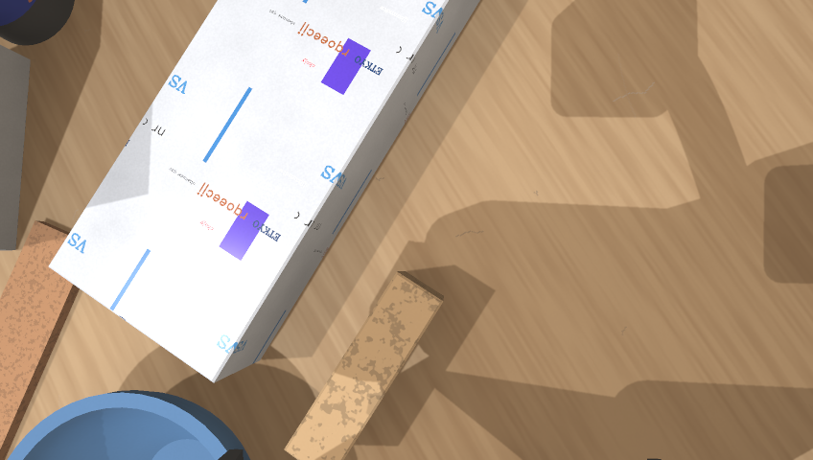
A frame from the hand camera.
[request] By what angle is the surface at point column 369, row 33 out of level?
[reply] 0 deg
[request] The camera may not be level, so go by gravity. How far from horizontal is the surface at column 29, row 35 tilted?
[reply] 90 deg
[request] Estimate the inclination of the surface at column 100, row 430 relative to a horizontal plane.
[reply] 57 deg
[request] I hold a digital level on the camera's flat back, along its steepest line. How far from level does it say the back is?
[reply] 8 deg
